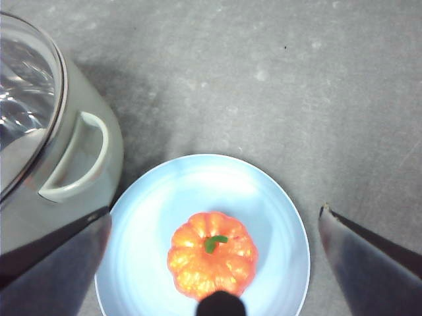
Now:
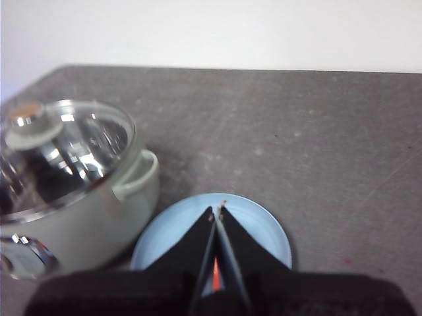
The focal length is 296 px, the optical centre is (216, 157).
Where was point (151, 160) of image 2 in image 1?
[99, 130]
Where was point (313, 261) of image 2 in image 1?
hidden
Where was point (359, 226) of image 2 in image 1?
[396, 198]
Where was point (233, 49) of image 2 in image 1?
out of view
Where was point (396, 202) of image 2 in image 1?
out of view
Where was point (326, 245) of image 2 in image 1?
hidden
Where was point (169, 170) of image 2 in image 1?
[135, 107]
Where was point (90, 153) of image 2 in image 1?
[8, 92]
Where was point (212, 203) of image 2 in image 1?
[200, 166]
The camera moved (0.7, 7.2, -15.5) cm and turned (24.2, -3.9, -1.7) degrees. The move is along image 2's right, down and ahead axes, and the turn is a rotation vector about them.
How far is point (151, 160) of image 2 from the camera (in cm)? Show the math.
Same point in image 1: (99, 130)
Lens distortion: small
Without the rotation = (99, 130) rotated by (-24.2, 3.9, 1.7) degrees = (116, 255)
Parallax in y = 255 − 160 = 95 px
Pixels from centre = 255 − 157 = 98 px
Depth = (focal length × move down − pixels from centre × move ahead) / parallax = (296 × 7.2 − 98 × (-15.5)) / 95 = (2131.2 − (-1519)) / 95 = 3650.2 / 95 = 38.4 cm
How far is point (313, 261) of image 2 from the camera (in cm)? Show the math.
Same point in image 1: hidden, so can't triangulate
Estimated depth ≈ 37.3 cm
